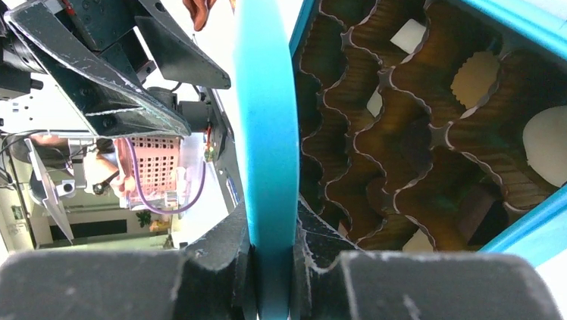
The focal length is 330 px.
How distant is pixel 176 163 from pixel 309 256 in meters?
1.05

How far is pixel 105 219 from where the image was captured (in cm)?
571.5

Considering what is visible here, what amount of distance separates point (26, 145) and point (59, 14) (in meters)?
0.78

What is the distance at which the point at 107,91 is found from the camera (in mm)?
226

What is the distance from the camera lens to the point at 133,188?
1.03m

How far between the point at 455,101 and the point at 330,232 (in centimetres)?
12.7

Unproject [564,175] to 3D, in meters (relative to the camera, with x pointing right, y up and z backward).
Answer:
(0.118, -0.006, -0.139)

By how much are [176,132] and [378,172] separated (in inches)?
5.70

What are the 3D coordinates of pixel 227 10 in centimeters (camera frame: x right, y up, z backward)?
(-9.7, 25.7, -55.5)

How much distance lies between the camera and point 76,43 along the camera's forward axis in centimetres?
19.8

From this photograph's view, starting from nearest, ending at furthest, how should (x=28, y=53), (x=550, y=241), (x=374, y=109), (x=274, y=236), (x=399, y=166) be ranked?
(x=274, y=236) < (x=550, y=241) < (x=399, y=166) < (x=374, y=109) < (x=28, y=53)

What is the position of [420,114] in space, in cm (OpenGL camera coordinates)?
(8.1, 2.7, -19.6)

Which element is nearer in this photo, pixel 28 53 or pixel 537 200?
pixel 537 200

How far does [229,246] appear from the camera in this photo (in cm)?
8.0

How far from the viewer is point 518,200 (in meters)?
0.13

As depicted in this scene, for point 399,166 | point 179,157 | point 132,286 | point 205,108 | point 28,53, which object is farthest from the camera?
point 179,157

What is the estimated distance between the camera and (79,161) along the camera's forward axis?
0.95 m

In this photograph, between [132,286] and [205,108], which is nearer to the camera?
[132,286]

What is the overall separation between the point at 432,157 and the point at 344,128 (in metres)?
0.08

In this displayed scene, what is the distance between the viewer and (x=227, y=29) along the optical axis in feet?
1.83

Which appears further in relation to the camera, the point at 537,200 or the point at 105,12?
the point at 105,12

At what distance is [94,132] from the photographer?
0.787ft

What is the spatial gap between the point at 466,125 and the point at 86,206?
6.37 m
